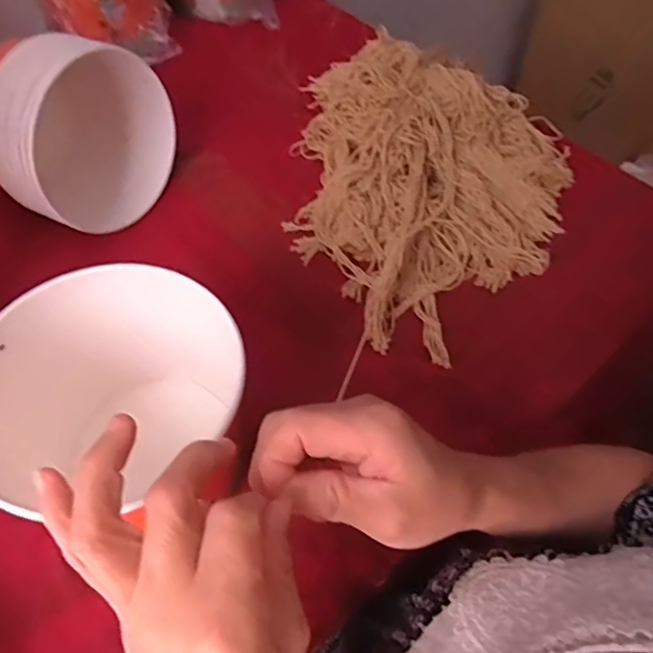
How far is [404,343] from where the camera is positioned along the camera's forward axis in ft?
1.606

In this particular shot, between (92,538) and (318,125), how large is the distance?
1.687 ft

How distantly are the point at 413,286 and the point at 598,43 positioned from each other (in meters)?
1.182

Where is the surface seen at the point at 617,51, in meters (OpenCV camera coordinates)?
(0.686, -0.648, 1.311)

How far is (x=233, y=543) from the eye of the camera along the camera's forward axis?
21.8 cm

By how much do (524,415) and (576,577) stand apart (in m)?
0.186

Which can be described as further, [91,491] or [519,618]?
[519,618]

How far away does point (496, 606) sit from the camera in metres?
0.287

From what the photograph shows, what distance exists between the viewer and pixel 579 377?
1.516 feet

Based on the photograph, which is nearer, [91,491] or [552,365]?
[91,491]

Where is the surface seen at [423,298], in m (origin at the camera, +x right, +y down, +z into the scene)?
(0.090, -0.026, 0.514)

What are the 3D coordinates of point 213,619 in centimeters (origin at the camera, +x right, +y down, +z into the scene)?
(-4.2, 10.8, 20.5)

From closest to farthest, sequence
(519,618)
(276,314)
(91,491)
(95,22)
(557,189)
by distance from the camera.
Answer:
(91,491) < (519,618) < (276,314) < (557,189) < (95,22)

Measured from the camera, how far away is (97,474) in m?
0.218

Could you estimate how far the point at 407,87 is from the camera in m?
0.561

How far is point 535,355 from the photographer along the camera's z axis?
18.89 inches

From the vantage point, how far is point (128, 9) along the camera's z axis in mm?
693

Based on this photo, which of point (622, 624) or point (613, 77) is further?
point (613, 77)

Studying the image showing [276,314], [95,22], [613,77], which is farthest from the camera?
[613,77]

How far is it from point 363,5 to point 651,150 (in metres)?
0.852

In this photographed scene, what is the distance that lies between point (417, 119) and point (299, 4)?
1.334 ft

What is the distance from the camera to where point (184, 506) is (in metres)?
0.220

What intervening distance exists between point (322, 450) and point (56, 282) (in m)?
0.216
